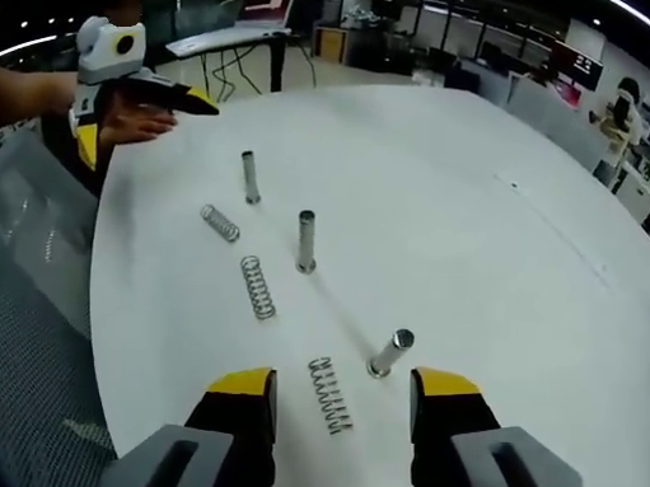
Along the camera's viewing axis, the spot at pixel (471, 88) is 3.466 m out.
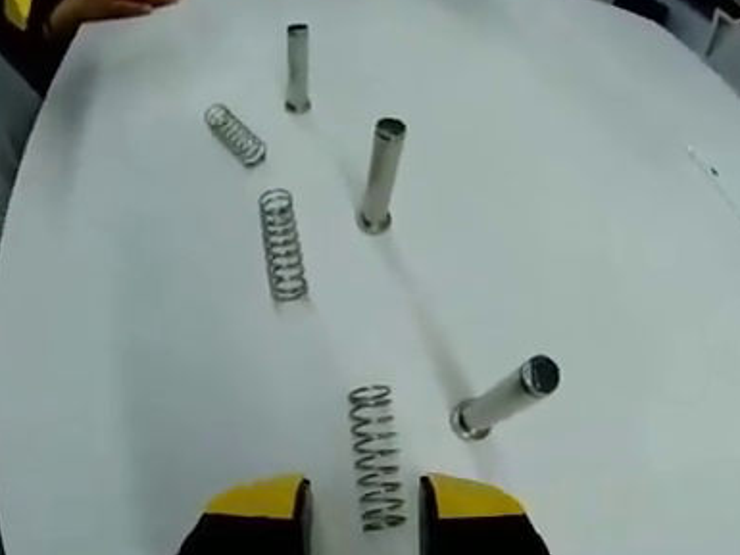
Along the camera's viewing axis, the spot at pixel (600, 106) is 0.312 m out.
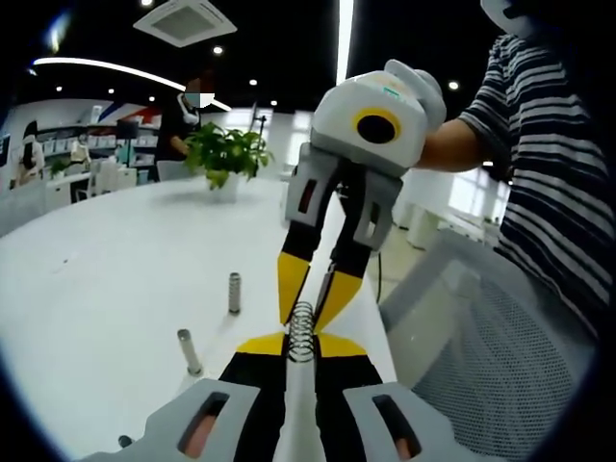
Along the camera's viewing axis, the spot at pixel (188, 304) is 0.228 m out.
